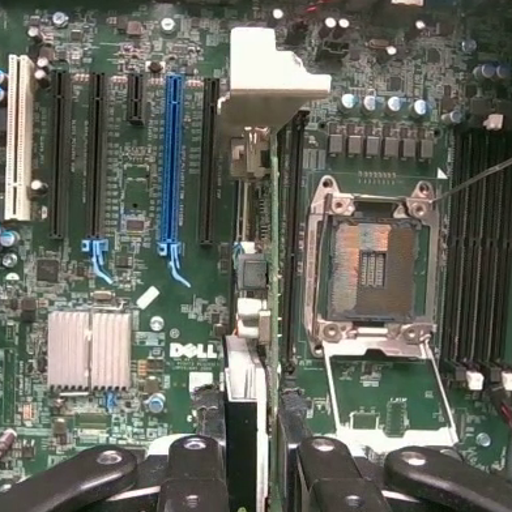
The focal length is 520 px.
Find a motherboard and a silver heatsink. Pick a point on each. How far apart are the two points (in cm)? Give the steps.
Motherboard: pixel (152, 243), depth ≈ 28.7 cm
Silver heatsink: pixel (88, 342), depth ≈ 28.1 cm
Difference in the image plane ≈ 6.4 cm
Depth difference = 28.7 - 28.1 = 0.6 cm
Straight-line distance = √(difference in the image plane² + depth difference²) = √(6.4² + 0.6²) = 6.4 cm
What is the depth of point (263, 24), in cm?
28.3
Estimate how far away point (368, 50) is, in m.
0.287
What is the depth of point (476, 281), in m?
0.296
